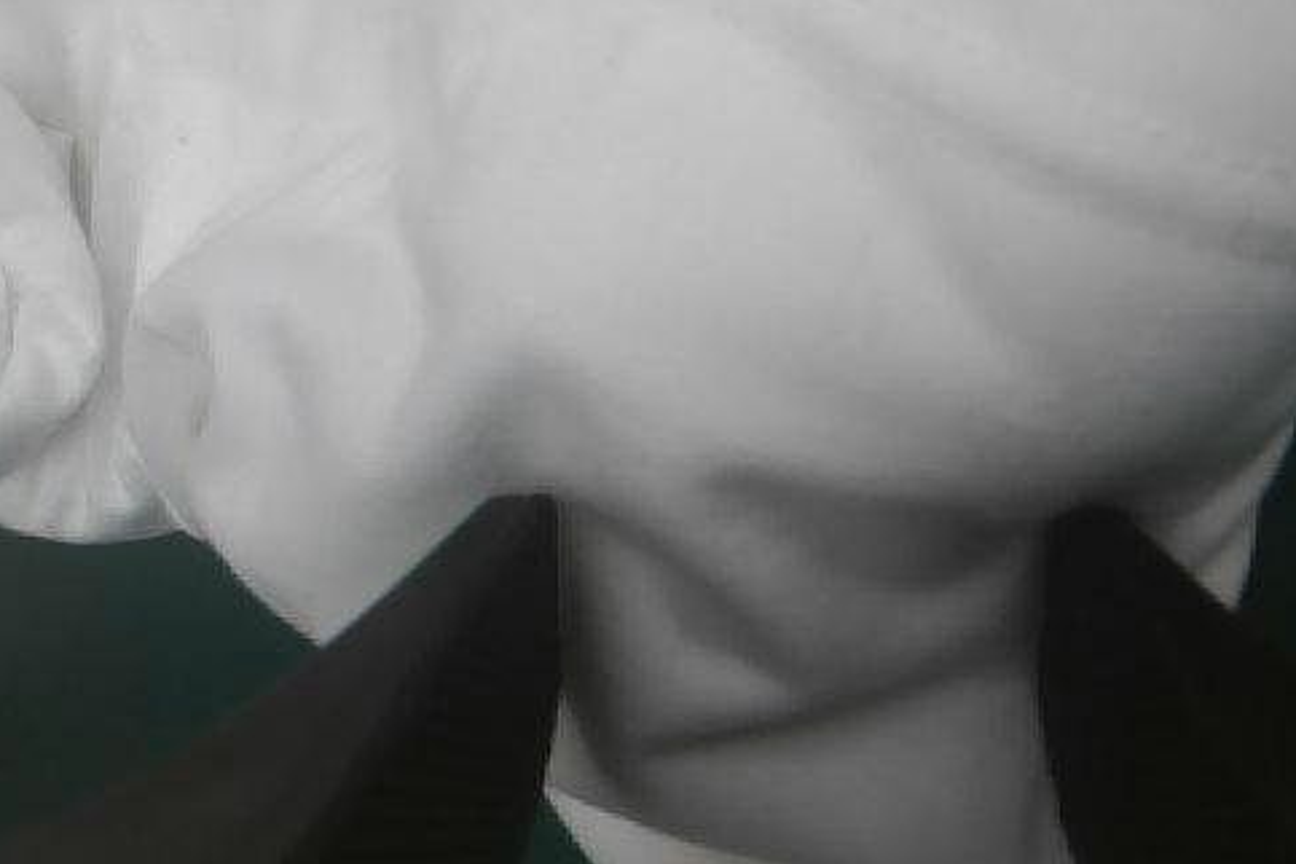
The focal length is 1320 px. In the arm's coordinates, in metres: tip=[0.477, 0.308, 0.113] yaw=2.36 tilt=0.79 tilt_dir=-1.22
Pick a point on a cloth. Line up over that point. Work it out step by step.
Cloth: at (741, 148)
Where the gripper would land: (803, 594)
Error right in the image ≈ -0.007 m
Error up in the image ≈ 0.041 m
Image right, in the arm's axes = (cos(yaw), sin(yaw)) = (cos(2.36), sin(2.36)) = (-0.710, 0.704)
Image up, in the arm's axes = (-sin(yaw), cos(yaw)) = (-0.704, -0.710)
Move = error right × image right + error up × image up = -0.007 × (-0.710, 0.704) + 0.041 × (-0.704, -0.710) = (-0.024, -0.034) m
Target = tip + move = (0.477, 0.308) + (-0.024, -0.034) = (0.453, 0.274) m
Length of the move = √((-0.024)² + (-0.034)²) = 0.042 m
Lined up already (within 0.02 m)? 0.042 ≥ 0.02, so no
